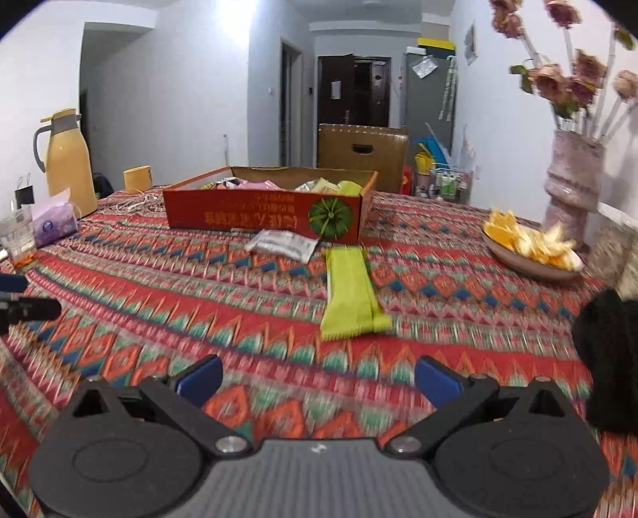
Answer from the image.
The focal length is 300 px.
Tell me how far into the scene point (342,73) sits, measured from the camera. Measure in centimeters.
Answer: 363.8 cm
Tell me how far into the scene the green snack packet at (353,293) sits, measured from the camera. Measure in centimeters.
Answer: 25.9 cm
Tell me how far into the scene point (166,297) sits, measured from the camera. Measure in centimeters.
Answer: 27.9 cm
